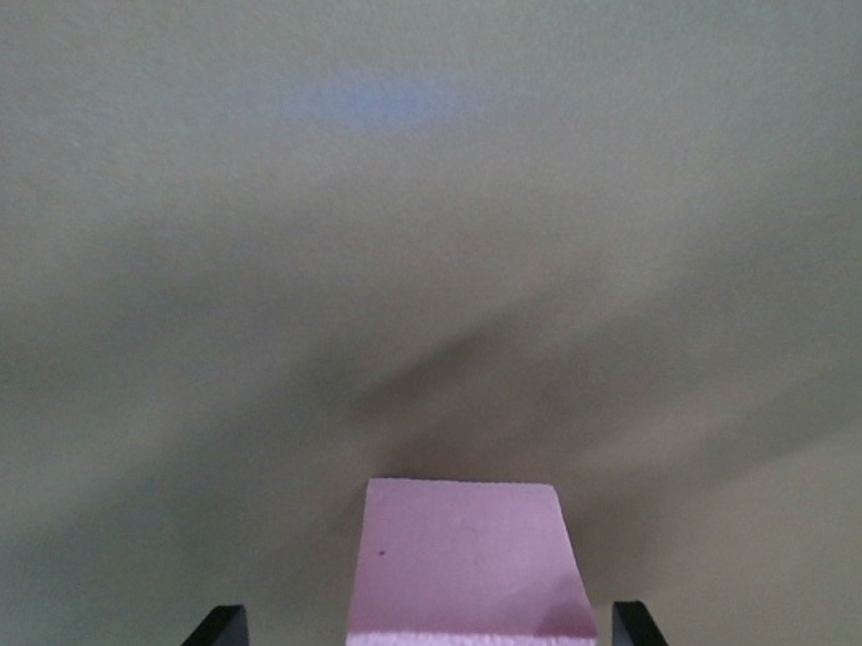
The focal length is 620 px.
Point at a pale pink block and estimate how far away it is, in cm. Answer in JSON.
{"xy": [474, 630], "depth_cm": 13.4}
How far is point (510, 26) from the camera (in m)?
0.139
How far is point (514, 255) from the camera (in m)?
0.163
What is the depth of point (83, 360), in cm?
17.1
